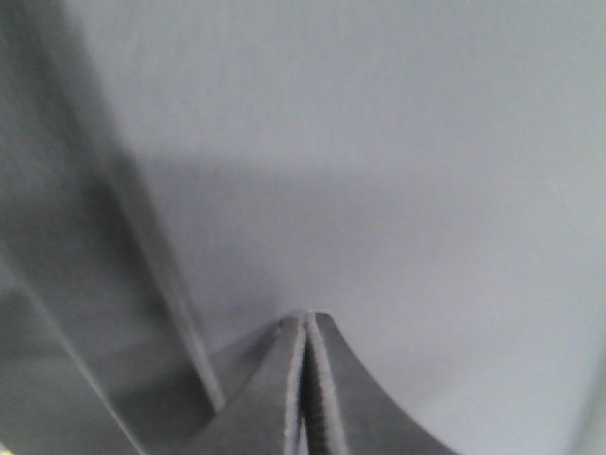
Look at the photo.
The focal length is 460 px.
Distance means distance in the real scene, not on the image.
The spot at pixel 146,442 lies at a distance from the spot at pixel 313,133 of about 0.084 m.
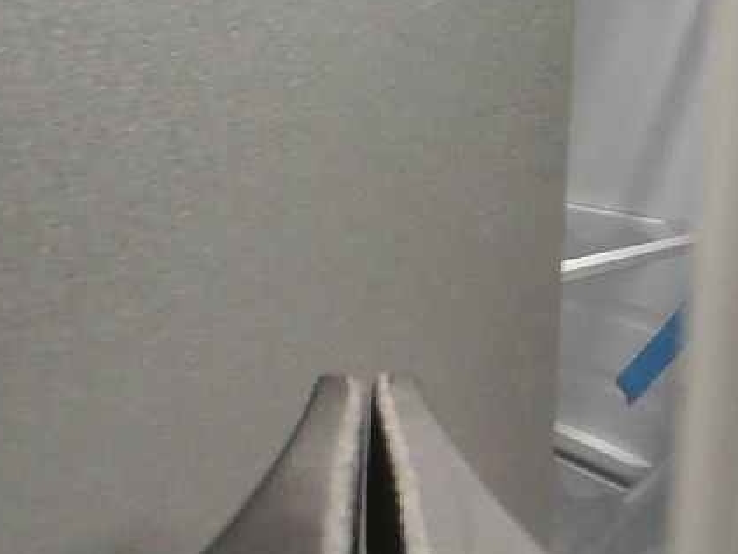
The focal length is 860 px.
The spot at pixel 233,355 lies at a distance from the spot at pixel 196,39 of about 0.097 m.
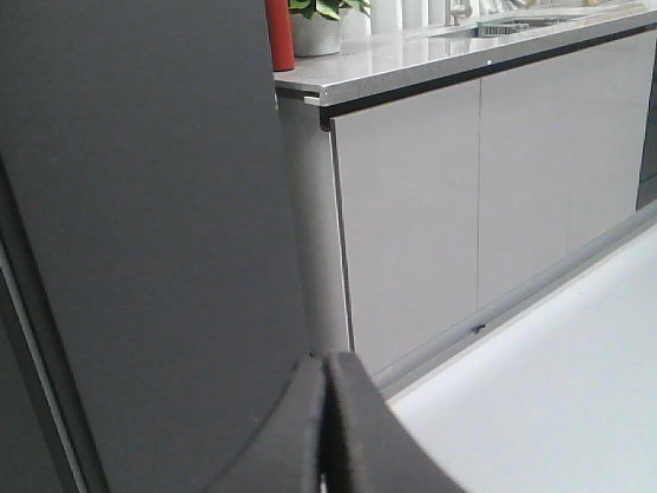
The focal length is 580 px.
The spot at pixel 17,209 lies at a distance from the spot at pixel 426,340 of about 1.098 m.
